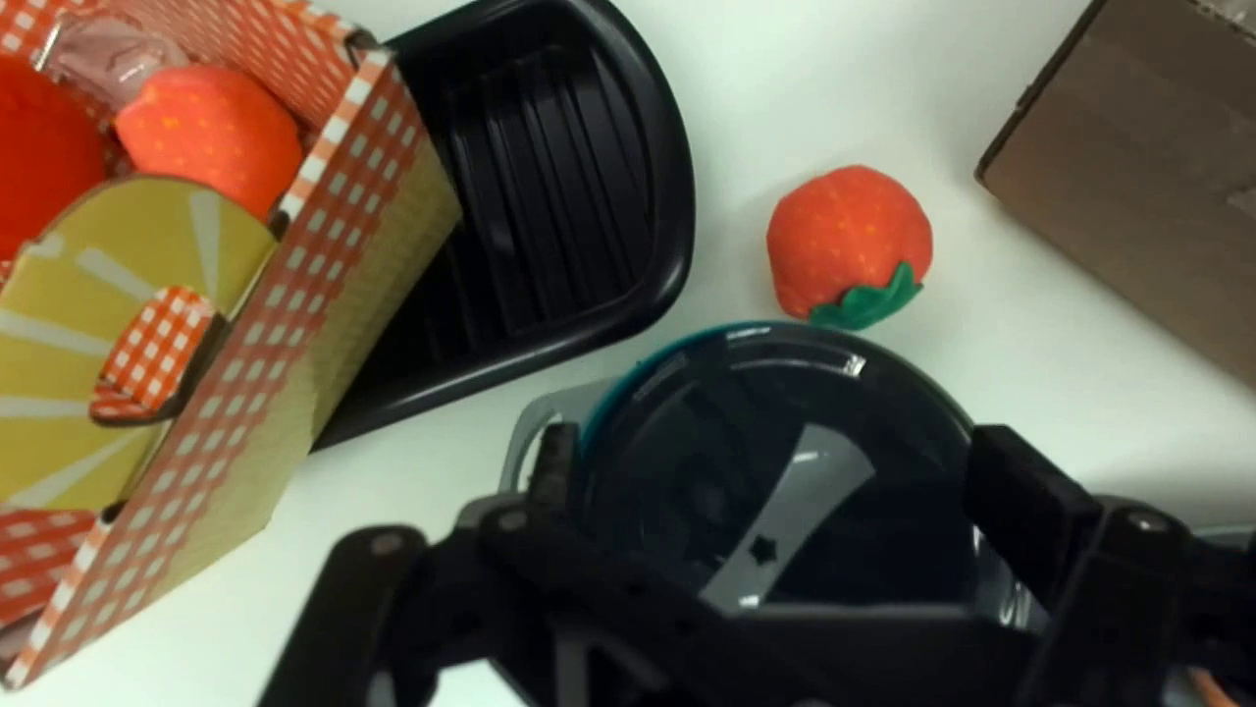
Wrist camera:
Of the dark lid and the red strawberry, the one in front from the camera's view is the dark lid.
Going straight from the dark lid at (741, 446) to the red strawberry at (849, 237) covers 9 cm.
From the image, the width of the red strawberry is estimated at 5 cm.
